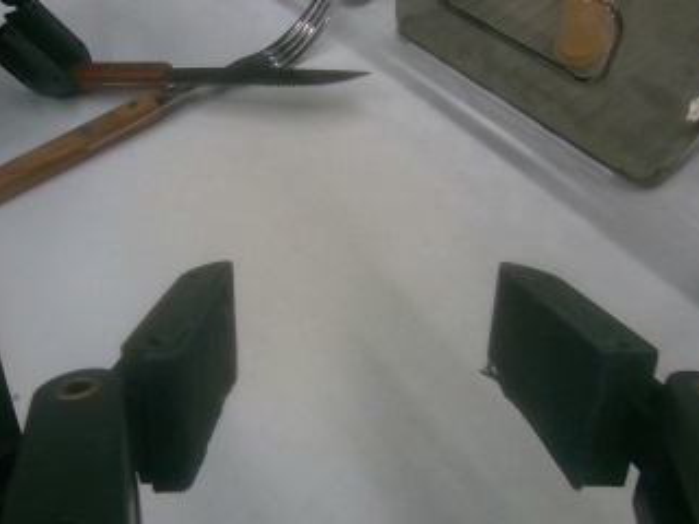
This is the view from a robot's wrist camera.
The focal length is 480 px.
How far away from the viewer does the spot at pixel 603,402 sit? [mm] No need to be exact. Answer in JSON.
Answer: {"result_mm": 72}
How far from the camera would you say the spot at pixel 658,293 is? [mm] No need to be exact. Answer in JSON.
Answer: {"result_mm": 169}
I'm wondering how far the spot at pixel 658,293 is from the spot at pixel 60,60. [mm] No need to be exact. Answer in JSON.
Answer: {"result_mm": 300}
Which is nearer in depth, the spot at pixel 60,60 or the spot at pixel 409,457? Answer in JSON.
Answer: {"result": "spot at pixel 409,457"}
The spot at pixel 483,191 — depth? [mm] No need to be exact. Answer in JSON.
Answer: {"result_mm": 199}
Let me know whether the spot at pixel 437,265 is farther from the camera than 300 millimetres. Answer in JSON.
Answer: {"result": false}
